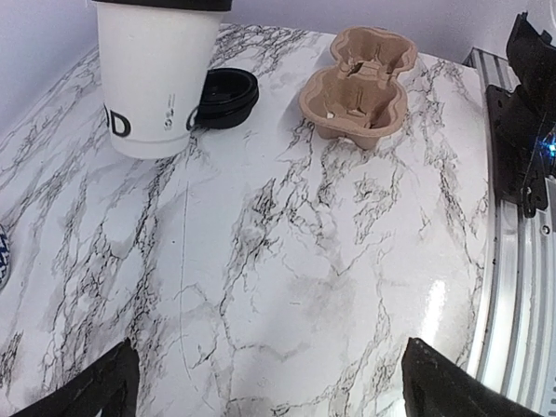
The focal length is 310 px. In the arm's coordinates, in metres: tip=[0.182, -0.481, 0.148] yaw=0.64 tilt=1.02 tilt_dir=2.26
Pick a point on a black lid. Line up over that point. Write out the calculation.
Black lid: pixel (220, 114)
Where the gripper would land: (284, 375)
Offset right in the picture ≈ -0.058 m
Offset up in the picture ≈ 0.245 m
Picture right, in the arm's axes = (cos(yaw), sin(yaw)) = (cos(0.64), sin(0.64)) = (0.802, 0.597)
Picture up, in the arm's axes = (-sin(yaw), cos(yaw)) = (-0.597, 0.802)
Move = offset right · picture right + offset up · picture up = -0.058 · (0.802, 0.597) + 0.245 · (-0.597, 0.802) = (-0.193, 0.162) m
Goal = tip + move = (0.182, -0.481) + (-0.193, 0.162) = (-0.011, -0.319) m
Length of the move = √((-0.193)² + 0.162²) = 0.252 m
Lined up to begin with (within 0.02 m)? 0.252 ≥ 0.02, so no
